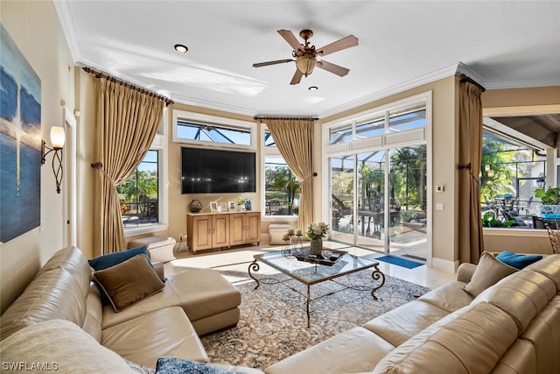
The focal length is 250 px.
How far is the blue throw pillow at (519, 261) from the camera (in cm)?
196.9
